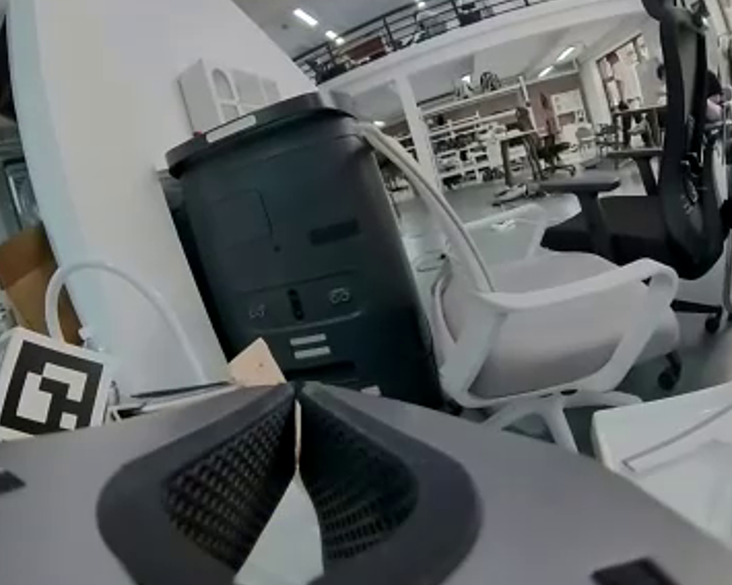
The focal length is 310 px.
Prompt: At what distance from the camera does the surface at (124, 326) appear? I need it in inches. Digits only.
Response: 21.4

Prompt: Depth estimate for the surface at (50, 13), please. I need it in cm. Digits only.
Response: 29.0

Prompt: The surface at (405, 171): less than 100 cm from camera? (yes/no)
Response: yes

